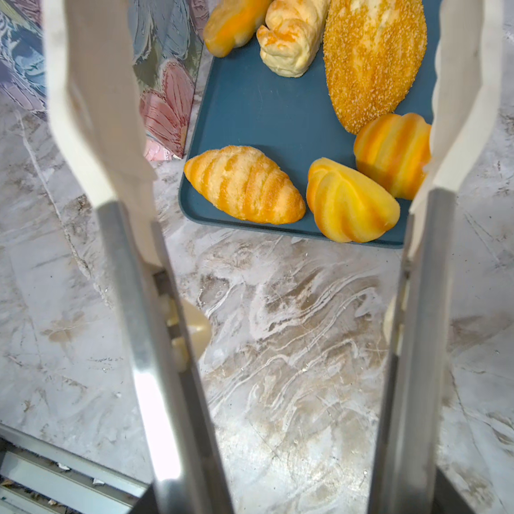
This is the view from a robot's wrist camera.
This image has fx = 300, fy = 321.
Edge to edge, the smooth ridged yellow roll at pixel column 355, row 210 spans 8 cm.
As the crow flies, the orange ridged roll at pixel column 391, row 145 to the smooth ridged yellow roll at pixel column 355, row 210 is 6 cm.
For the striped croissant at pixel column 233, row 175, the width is 7 cm.
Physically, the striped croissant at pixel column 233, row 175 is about 11 cm in length.
